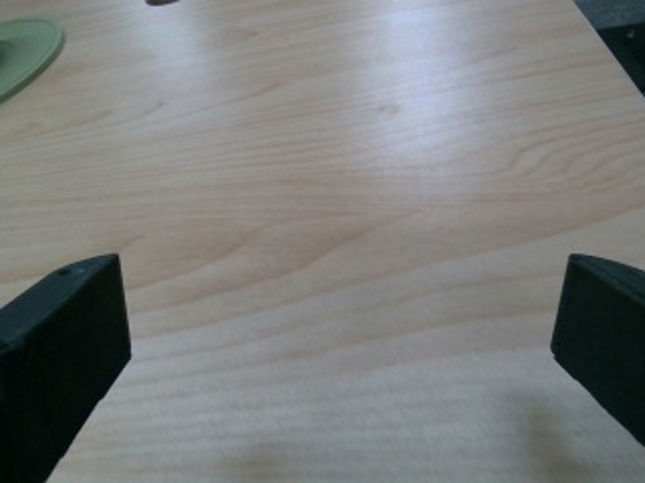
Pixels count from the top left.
Operator: dist the spot at (408, 347) to the spot at (287, 320)? Measure in centimeters.
Robot: About 3.7 cm
Operator: Where along the depth axis is the spot at (236, 274), counting from the camera? Measure in centimeters.
Robot: About 15.2 cm
Operator: How much deeper does the spot at (123, 159) sit in the image than the spot at (591, 139)? Measure in centimeters.
Robot: About 4.7 cm
Operator: If you measured from the camera, would the spot at (21, 208) or the spot at (287, 320) be closer?
Robot: The spot at (287, 320)
Operator: How much distance separates the camera from the spot at (408, 347)? Measure in centimeters.
Robot: About 12.5 cm
